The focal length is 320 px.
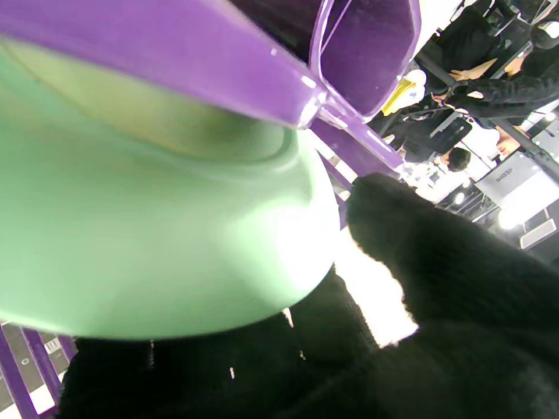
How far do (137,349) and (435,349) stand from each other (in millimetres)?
63

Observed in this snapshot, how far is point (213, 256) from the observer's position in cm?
7.6

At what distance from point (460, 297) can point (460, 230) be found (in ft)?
0.051

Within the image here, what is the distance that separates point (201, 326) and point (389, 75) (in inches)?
8.30

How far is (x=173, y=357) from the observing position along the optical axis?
2.85 inches

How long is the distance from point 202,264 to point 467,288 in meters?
0.056

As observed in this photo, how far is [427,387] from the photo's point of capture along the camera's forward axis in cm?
5.2

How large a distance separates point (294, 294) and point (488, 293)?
0.043 metres

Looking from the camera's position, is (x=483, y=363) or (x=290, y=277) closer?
(x=483, y=363)

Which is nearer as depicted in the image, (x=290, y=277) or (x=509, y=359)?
(x=509, y=359)

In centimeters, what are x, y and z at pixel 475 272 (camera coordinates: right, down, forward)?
(3.9, 1.3, 6.7)

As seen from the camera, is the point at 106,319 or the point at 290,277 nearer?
the point at 106,319

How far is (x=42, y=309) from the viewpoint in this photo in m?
0.059

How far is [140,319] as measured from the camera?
0.217ft

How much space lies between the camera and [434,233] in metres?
0.076

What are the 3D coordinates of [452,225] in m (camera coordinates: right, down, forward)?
(0.039, 0.004, 0.076)

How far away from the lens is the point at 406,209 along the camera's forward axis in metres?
0.085

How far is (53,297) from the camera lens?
5.9 centimetres

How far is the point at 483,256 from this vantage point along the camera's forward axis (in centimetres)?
6.9

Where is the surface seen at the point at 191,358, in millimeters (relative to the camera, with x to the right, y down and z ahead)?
(-21, 35, 73)
